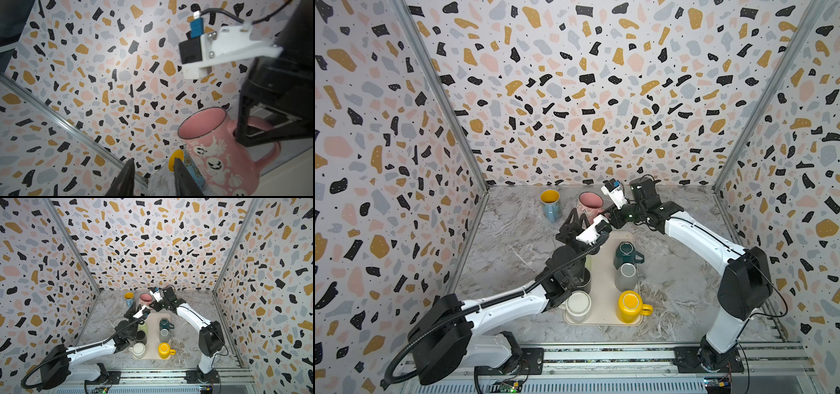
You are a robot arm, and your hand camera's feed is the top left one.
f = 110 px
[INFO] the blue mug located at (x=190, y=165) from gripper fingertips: 34.9 cm
